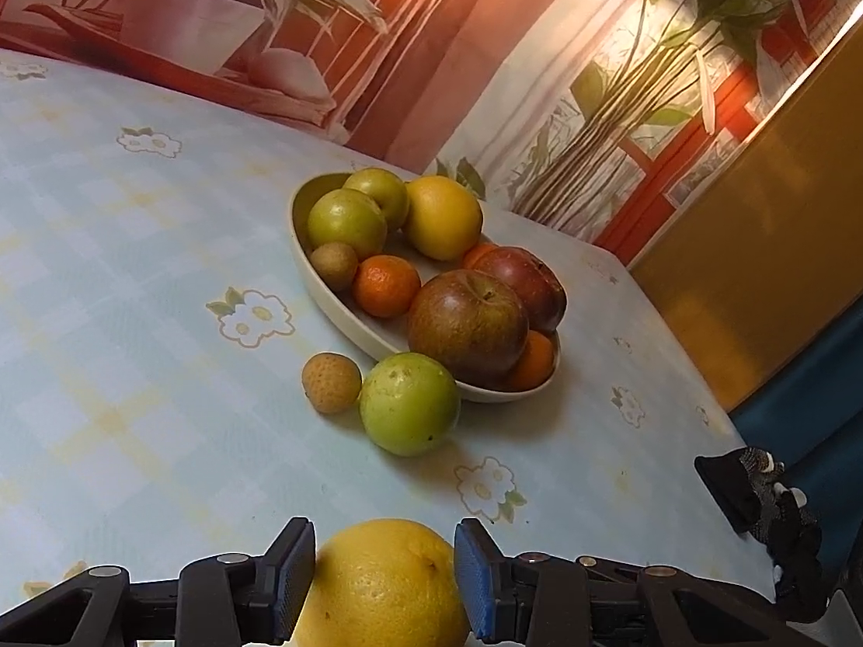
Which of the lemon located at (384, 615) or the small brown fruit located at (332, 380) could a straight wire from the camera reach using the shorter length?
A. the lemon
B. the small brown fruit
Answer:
A
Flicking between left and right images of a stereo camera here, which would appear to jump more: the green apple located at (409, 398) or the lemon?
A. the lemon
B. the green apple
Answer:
A
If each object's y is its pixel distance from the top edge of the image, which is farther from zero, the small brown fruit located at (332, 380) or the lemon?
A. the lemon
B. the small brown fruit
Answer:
A
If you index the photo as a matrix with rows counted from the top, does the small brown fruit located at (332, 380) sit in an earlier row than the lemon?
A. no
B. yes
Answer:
B
